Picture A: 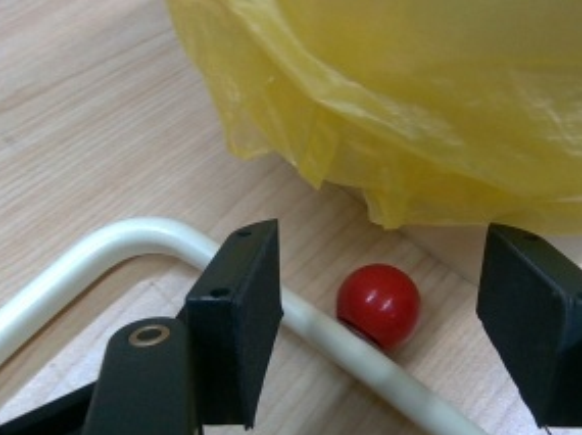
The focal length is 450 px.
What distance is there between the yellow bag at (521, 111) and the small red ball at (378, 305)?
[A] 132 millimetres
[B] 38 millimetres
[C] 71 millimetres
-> C
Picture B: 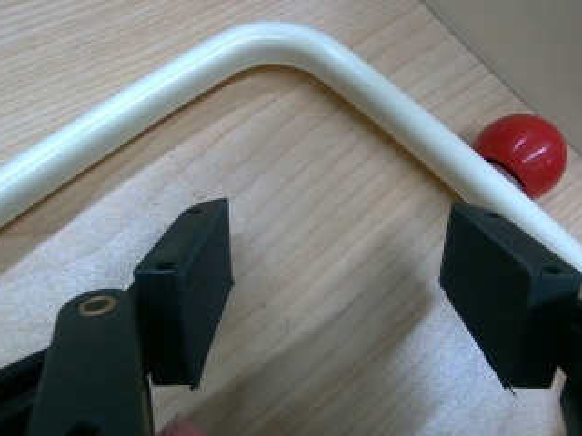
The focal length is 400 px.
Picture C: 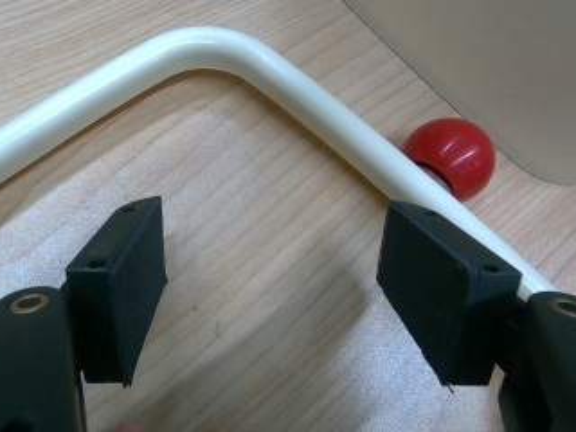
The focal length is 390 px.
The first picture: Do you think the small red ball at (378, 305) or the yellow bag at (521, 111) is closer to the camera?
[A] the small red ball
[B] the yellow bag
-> B
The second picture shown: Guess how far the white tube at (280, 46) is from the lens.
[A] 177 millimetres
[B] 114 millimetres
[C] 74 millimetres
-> B
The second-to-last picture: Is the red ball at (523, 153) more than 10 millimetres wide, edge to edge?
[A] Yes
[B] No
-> A
